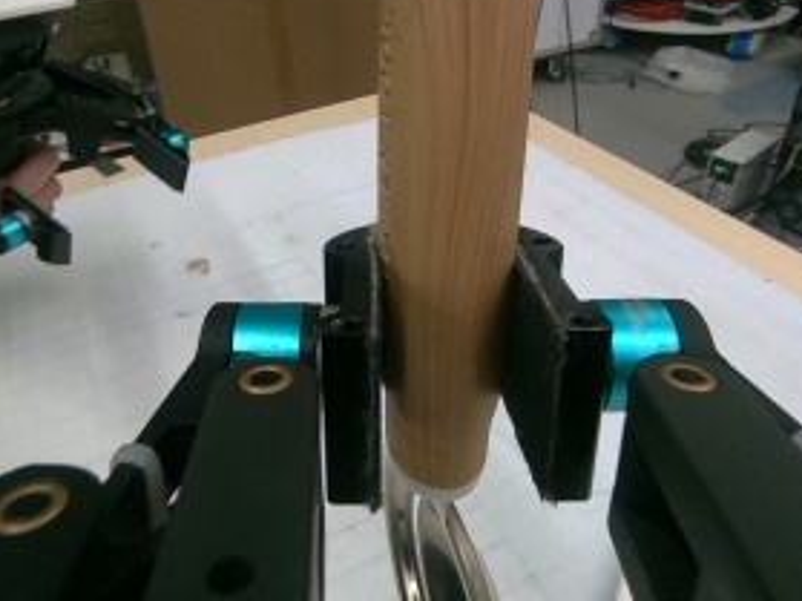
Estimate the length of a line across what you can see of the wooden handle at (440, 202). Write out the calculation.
True size ≈ 1.9 cm
Endpoints: (380, 200), (518, 205)
Size in the image = √((518 − 380)² + (205 − 200)²) = 138 px
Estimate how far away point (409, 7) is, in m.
0.077
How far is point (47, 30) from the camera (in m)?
0.333
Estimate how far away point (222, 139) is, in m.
0.689
